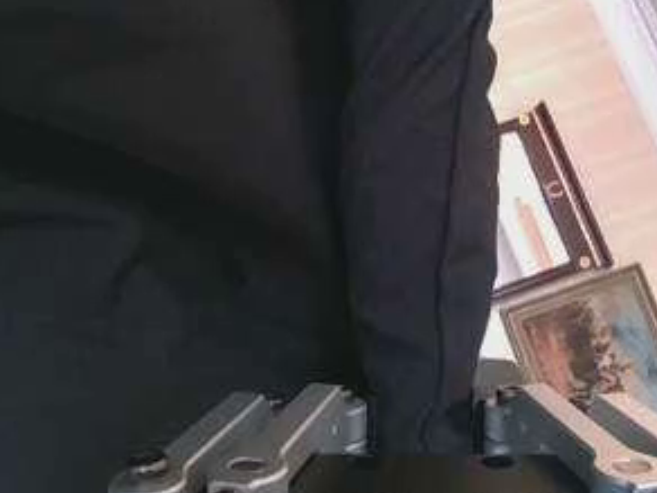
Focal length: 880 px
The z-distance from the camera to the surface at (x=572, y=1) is 3.90 meters.
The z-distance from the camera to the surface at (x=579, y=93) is 3.82 meters.
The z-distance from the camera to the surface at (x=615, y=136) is 3.77 meters.
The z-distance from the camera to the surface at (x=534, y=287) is 3.67 meters.
